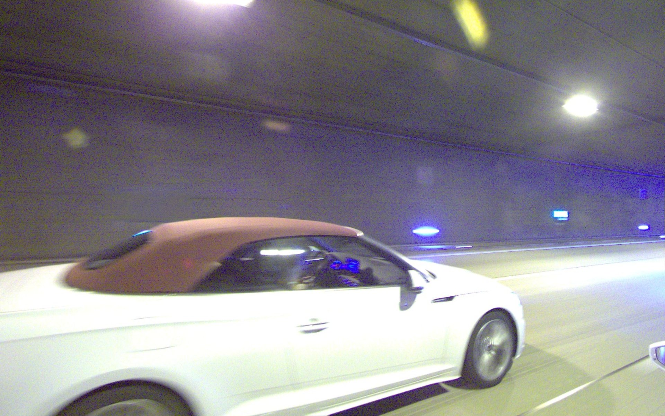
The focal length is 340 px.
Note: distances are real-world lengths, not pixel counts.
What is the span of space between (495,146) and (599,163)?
999 cm

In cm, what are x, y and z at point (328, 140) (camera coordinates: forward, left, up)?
(1180, 23, 231)

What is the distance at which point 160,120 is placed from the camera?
9.26m

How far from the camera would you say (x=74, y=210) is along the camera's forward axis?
8.19 metres

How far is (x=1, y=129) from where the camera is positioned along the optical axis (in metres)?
7.57

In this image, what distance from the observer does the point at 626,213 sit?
22.8 m

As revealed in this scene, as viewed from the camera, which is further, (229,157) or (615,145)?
(615,145)

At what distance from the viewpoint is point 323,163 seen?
11708 mm

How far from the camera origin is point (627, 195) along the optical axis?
23025 mm

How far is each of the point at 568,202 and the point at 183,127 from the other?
66.5 feet

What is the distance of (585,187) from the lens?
2039cm

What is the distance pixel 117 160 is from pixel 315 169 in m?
5.65

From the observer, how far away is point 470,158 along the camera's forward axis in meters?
15.6

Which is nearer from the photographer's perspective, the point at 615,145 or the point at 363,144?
the point at 363,144

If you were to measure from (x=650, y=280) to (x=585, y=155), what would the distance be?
14.6 m

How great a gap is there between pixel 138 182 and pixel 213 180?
189cm

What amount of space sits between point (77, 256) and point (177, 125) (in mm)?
8523

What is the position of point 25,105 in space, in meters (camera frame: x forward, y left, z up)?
(7.79, 7.06, 2.30)

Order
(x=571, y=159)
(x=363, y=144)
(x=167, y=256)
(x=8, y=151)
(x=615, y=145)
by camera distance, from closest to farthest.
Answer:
(x=167, y=256), (x=8, y=151), (x=363, y=144), (x=615, y=145), (x=571, y=159)

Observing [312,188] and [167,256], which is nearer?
[167,256]

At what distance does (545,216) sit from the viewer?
721 inches

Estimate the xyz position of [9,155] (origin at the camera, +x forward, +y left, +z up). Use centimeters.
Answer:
(766, 731, 118)

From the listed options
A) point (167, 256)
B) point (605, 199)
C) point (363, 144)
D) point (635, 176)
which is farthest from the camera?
point (635, 176)
